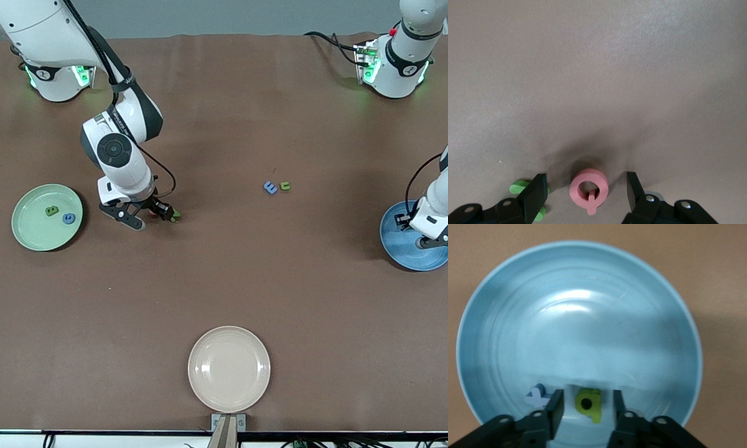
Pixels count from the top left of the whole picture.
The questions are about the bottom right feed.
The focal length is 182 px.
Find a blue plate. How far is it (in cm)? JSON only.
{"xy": [579, 317], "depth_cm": 15.8}
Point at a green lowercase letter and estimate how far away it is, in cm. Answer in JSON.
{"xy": [589, 404], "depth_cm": 17.1}
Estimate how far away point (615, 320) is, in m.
0.16
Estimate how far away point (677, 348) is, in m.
0.15
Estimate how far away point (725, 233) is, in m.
0.14
